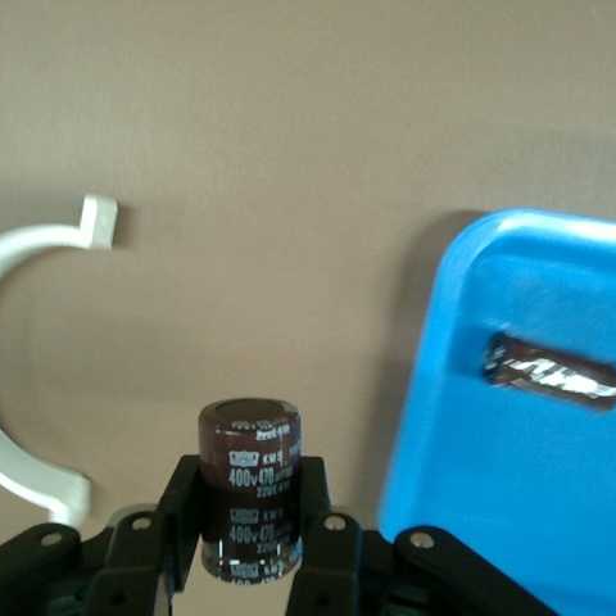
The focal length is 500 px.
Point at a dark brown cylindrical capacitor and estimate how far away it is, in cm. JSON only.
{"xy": [249, 435], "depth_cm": 13.3}
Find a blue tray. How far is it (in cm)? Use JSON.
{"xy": [566, 493], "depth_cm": 28.8}
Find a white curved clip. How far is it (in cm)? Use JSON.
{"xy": [50, 487], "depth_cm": 29.9}
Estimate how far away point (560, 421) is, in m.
0.280
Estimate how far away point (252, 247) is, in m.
0.278
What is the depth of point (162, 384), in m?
0.298
